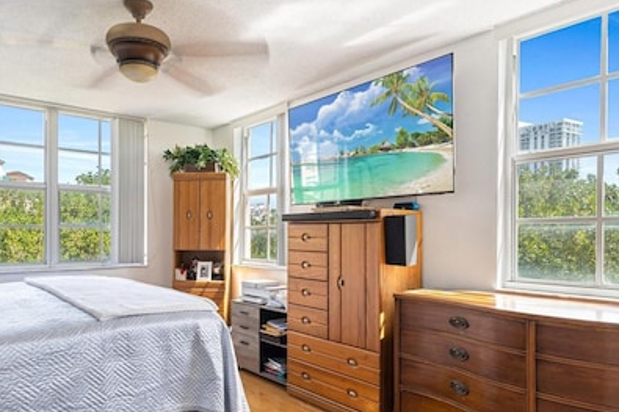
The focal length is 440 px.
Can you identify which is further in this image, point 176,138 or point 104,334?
point 176,138

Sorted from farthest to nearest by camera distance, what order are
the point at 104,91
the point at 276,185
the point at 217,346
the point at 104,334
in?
the point at 276,185 > the point at 104,91 > the point at 217,346 > the point at 104,334

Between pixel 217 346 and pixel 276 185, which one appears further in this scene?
pixel 276 185

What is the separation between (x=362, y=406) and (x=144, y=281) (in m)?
2.77

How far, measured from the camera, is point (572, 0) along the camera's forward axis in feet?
8.94

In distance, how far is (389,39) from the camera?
3059mm

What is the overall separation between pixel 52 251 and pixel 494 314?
12.7 feet

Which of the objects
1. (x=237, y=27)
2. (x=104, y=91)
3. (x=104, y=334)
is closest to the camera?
(x=104, y=334)

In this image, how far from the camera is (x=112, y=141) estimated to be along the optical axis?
450 cm

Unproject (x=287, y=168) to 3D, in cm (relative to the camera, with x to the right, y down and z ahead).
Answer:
(-24, -35, 425)

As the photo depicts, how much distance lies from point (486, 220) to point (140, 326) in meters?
2.20

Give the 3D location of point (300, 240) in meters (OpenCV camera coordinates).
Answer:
(-0.10, 0.27, 3.39)

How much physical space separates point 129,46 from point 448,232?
2.29 metres

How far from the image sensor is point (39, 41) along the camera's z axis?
2.69 m

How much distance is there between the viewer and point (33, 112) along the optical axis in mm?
4023

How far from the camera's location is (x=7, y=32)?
2.59 metres

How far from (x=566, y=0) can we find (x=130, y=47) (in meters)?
2.38

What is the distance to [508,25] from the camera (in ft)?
9.65

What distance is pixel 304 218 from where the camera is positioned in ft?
10.9

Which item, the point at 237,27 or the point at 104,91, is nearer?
the point at 237,27

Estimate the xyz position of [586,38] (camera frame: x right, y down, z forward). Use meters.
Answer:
(1.50, -0.91, 2.76)

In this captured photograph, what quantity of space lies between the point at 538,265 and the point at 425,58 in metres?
1.56

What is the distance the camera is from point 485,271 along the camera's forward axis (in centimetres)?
292
